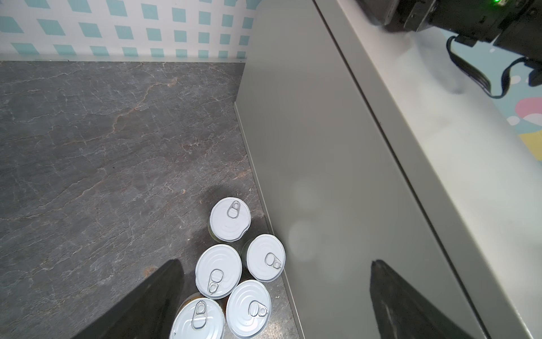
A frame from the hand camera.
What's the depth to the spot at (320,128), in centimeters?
23
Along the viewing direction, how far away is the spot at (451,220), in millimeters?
130
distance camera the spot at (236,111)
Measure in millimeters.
501
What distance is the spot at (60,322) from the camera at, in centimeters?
27
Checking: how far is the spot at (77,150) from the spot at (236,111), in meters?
0.33
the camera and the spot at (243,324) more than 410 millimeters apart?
No.
